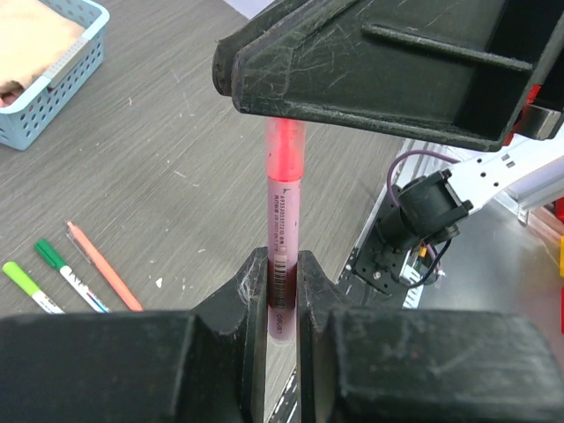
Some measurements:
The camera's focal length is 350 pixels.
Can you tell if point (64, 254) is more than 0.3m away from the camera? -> yes
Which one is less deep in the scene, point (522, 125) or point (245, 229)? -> point (522, 125)
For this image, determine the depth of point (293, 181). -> around 0.113m
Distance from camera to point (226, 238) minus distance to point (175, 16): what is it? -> around -0.155m
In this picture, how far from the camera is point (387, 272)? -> around 0.517m
